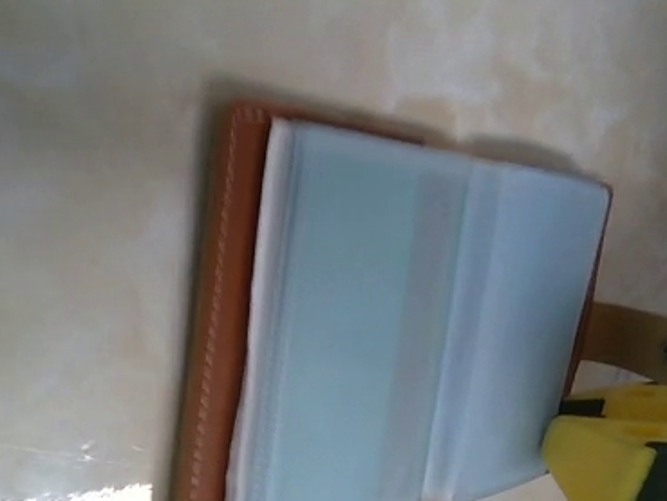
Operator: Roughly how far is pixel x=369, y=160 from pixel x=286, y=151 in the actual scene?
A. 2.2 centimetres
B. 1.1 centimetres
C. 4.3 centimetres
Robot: A
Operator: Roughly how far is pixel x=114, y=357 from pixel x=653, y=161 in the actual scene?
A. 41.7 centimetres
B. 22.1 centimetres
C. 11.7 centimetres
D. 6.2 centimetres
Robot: B
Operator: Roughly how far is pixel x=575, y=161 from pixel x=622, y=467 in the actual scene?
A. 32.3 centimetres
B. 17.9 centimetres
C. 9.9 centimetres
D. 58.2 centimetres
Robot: C
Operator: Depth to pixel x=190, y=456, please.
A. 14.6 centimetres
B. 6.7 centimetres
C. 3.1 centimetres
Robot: A
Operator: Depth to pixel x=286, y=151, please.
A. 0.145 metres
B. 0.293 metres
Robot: A
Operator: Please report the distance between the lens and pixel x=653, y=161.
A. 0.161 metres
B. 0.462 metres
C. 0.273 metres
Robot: C
